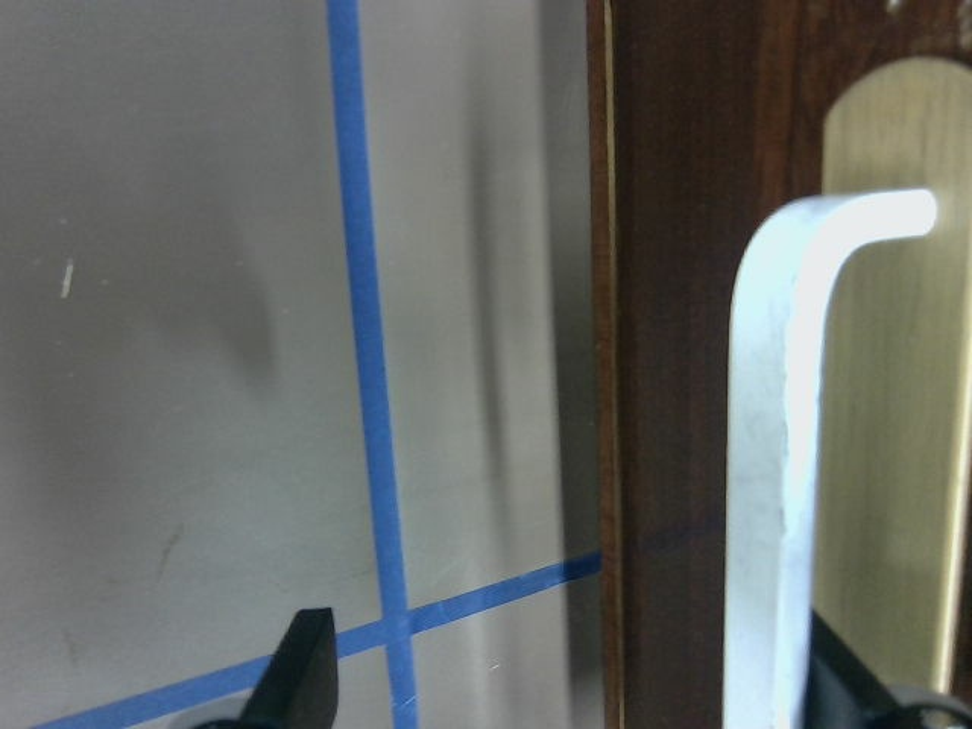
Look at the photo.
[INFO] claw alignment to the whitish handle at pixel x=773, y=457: 3.7 centimetres to the right, 4.6 centimetres up.
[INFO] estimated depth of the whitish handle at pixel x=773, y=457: 12.1 centimetres.
